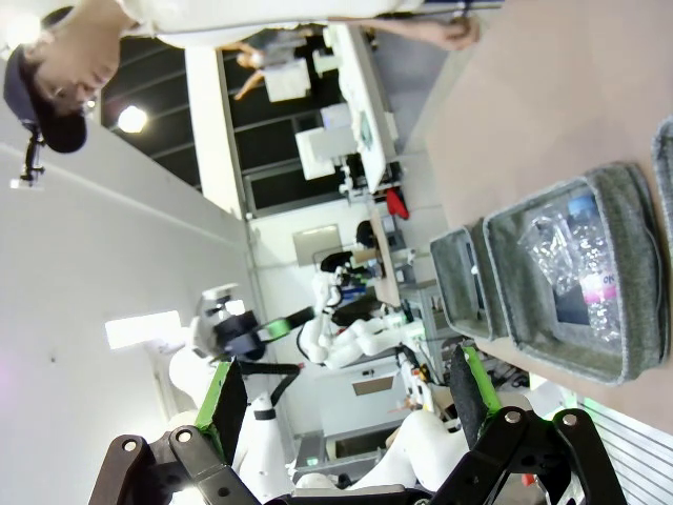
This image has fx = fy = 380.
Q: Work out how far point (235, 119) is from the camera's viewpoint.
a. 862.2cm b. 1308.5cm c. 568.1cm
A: c
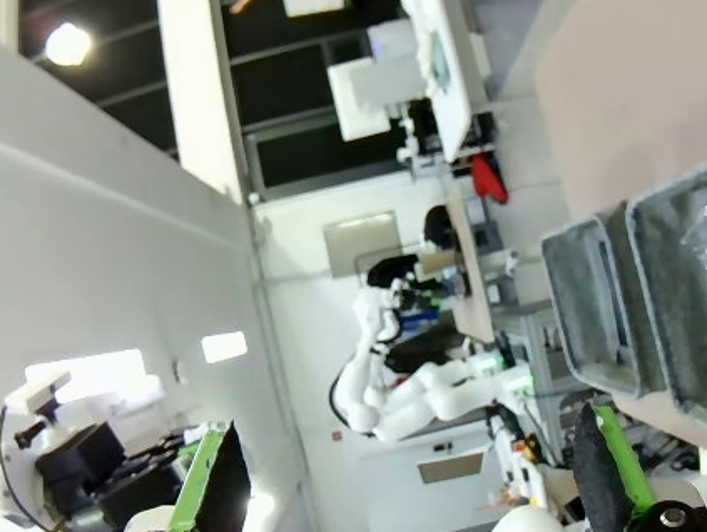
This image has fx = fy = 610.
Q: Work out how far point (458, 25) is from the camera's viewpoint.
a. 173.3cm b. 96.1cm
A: a
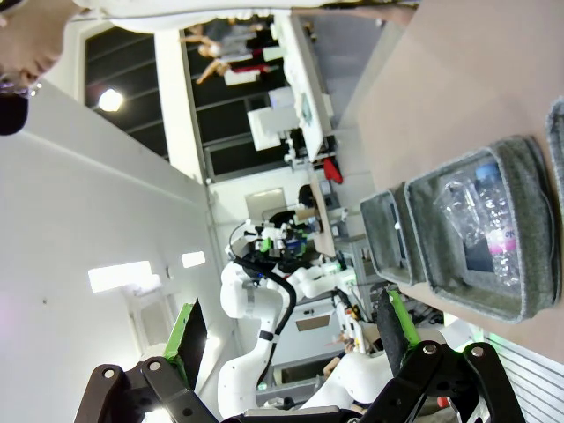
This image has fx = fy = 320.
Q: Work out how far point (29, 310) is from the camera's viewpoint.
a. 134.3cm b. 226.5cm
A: a
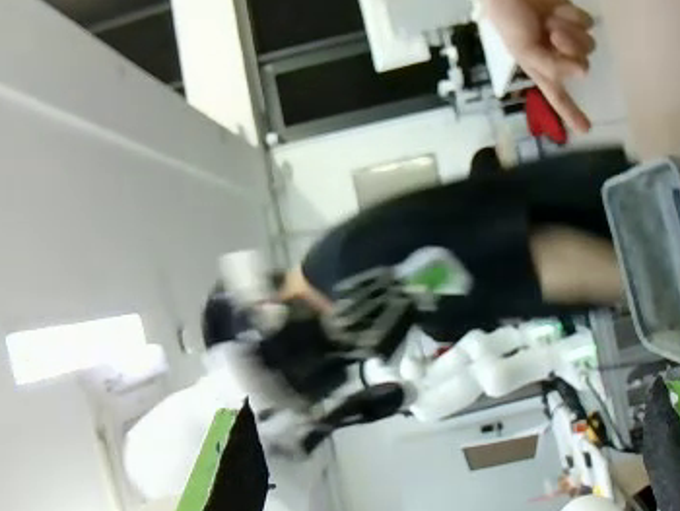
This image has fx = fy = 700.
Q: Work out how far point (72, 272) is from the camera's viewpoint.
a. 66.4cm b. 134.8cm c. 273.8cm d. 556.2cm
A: c
